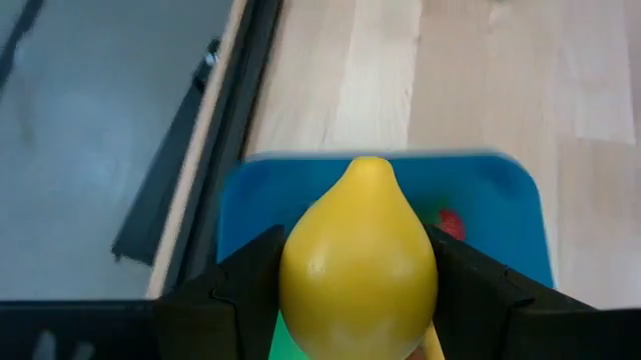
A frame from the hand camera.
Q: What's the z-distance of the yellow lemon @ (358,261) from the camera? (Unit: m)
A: 0.075
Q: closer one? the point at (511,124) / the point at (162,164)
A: point at (511,124)
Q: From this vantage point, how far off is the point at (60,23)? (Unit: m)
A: 1.285
